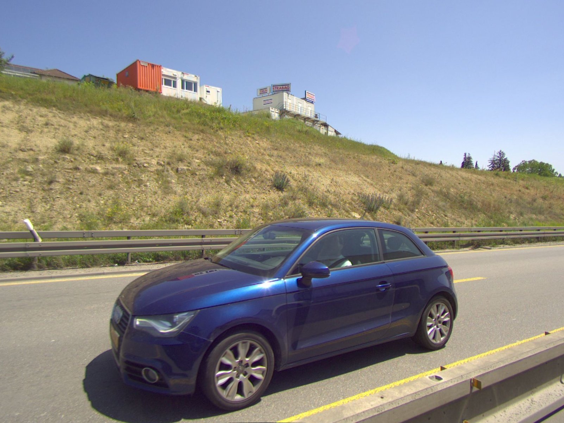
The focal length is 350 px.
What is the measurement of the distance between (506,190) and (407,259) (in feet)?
120

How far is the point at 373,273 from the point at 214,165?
1561 cm

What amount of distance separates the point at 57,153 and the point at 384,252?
15442mm

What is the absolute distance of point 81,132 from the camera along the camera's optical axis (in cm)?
1684

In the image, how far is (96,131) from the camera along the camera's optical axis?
56.4 feet

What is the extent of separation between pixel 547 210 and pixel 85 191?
37894mm

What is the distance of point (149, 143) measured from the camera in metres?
17.9

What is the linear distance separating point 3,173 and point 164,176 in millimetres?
5958

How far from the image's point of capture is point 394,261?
370 cm

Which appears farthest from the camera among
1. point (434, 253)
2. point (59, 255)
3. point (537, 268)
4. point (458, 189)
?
point (458, 189)

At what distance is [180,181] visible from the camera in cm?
1590

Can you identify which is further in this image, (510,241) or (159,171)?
(510,241)

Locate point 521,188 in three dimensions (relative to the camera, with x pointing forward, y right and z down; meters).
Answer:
(37.79, 25.27, -2.35)

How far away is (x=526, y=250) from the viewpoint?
14.5 meters

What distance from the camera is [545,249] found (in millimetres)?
15125

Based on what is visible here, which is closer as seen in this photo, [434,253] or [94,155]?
[434,253]

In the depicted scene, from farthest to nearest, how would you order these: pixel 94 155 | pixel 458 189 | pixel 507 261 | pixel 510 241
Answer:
pixel 458 189 > pixel 510 241 > pixel 94 155 > pixel 507 261

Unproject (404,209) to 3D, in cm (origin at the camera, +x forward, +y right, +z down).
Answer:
(2217, 767, -13)

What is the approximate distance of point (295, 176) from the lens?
20.8 meters

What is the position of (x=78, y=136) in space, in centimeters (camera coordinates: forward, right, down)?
(1634, -980, -347)

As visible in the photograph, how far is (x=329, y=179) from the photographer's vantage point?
22120mm

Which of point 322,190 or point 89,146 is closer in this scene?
point 89,146

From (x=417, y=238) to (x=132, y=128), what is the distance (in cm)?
1814
